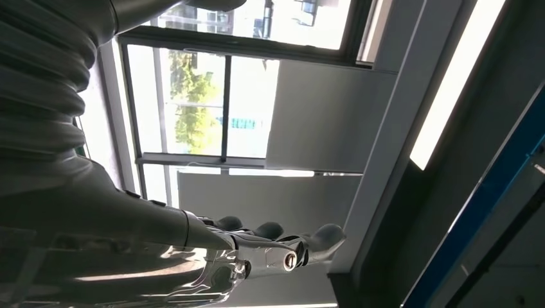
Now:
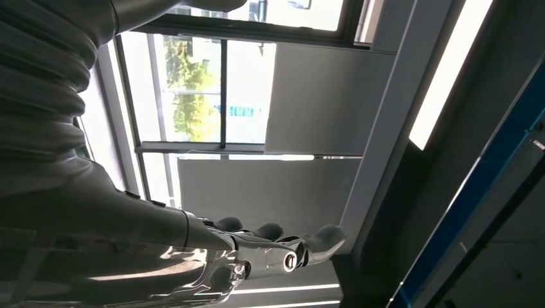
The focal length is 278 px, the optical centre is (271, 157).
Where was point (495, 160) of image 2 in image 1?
[496, 183]
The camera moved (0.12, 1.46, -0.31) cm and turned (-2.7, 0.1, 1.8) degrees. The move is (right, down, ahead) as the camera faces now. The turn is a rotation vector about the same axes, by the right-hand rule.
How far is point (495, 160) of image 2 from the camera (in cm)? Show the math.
In image 1: (496, 183)
Lens distortion: small
Corrected for the turn = (496, 183) rotated by (2.7, -0.1, -1.8) degrees = (495, 163)
Parallax in y = 163 − 160 = 3 px, too small to triangulate
Depth by eye ≈ 137.5 cm
